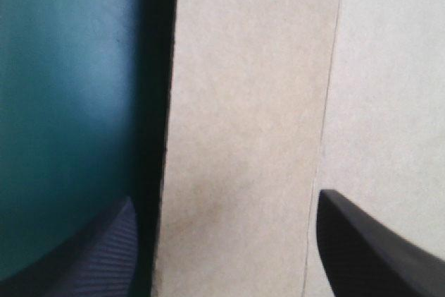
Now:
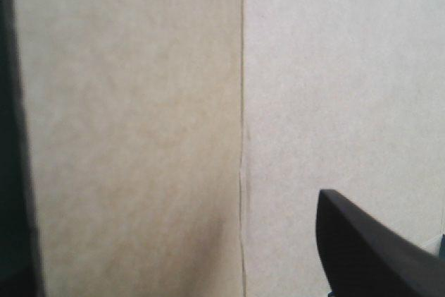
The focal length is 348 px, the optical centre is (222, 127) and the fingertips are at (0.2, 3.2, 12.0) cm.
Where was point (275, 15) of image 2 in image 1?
[355, 62]
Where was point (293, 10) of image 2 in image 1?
[368, 59]
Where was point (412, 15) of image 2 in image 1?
out of view
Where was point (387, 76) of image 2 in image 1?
[437, 120]
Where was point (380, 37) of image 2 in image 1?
[434, 86]
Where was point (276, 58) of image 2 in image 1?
[351, 95]
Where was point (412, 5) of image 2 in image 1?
out of view
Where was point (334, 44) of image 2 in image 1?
[397, 88]
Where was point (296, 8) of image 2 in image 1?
[371, 57]
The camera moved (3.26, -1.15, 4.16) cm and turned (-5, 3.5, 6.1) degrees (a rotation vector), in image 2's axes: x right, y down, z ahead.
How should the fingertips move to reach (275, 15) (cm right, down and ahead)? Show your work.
In image 1: (355, 62)
Lens distortion: small
With the camera's turn undone = (355, 62) rotated by (5, -3.5, -6.1) degrees = (325, 19)
Disparity in x = 325 - 275 = 50 px
Pixels from centre = 325 - 222 = 103 px
Depth = (focal length * move right - pixels from centre * move ahead) / disparity = (348 * 3.26 - 103 * 4.16) / 50 = (1134.48 - 428.48) / 50 = 706 / 50 = 14.1 cm
Right of the camera = (x - centre x) * depth / focal length = (275 - 222) * 14.1 / 348 = 2.1 cm
Down from the camera = (y - centre y) * depth / focal length = (15 - 127) * 14.1 / 348 = -4.5 cm
Offset = (right, down, depth) - fingertips = (2.1, -4.5, 14.1) - (0.2, 3.2, 12.0) = (1.9, -7.7, 2.1) cm
If I closed now, would that point be between the fingertips? no
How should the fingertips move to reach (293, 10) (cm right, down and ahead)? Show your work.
In image 1: (368, 59)
Lens distortion: small
With the camera's turn undone = (368, 59) rotated by (5, -3.5, -6.1) degrees = (337, 15)
Disparity in x = 337 - 293 = 44 px
Pixels from centre = 337 - 222 = 115 px
Depth = (focal length * move right - pixels from centre * move ahead) / disparity = (348 * 3.26 - 115 * 4.16) / 44 = (1134.48 - 478.4) / 44 = 656.08 / 44 = 14.9 cm
Right of the camera = (x - centre x) * depth / focal length = (293 - 222) * 14.9 / 348 = 3.0 cm
Down from the camera = (y - centre y) * depth / focal length = (10 - 127) * 14.9 / 348 = -5.0 cm
Offset = (right, down, depth) - fingertips = (3.0, -5.0, 14.9) - (0.2, 3.2, 12.0) = (2.8, -8.2, 2.9) cm
If I closed now, would that point be between the fingertips? no
